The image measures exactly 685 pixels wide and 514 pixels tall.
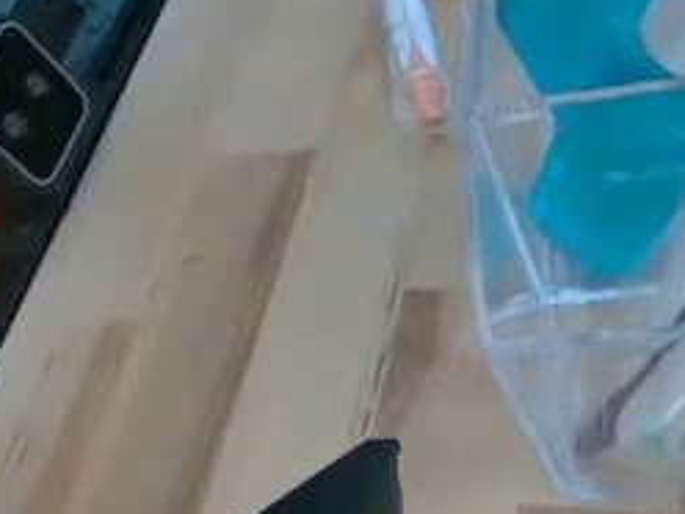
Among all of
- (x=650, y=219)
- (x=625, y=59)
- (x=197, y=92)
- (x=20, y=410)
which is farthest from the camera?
(x=197, y=92)

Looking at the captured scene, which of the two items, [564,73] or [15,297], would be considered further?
[15,297]

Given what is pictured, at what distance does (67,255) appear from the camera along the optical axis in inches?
13.09

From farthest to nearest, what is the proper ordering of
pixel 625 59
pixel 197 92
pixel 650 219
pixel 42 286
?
pixel 197 92 > pixel 42 286 > pixel 650 219 > pixel 625 59

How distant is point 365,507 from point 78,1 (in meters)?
0.337

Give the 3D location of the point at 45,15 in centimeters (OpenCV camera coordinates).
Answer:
(-10.6, -8.8, 35.8)

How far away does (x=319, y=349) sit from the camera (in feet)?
0.880

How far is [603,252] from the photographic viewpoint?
226 mm

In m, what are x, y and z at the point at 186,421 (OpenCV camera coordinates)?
(-0.044, 0.048, 0.272)

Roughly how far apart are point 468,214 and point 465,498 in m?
0.088

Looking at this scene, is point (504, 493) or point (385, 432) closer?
point (504, 493)

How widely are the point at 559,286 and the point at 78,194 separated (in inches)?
7.44

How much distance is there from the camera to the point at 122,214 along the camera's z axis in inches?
13.17

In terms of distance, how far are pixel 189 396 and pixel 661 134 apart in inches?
6.23

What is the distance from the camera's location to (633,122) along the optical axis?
198 mm

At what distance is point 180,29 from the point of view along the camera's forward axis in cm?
38.7

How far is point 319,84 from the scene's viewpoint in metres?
0.336

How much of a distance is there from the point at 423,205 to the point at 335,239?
0.098ft

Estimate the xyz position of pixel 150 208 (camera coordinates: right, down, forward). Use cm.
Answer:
(-6.5, -1.6, 33.1)

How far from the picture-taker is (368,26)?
0.344 meters

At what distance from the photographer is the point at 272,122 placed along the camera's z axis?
334 millimetres

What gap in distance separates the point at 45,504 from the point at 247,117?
149 millimetres

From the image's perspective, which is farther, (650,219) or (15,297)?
(15,297)
